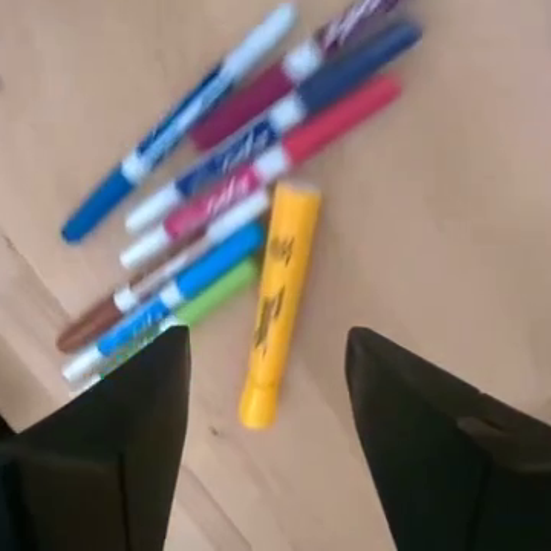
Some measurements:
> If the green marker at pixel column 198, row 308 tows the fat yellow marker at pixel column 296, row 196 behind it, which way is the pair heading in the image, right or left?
left
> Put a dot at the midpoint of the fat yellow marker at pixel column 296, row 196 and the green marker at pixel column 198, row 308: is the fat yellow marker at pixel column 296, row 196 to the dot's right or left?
right
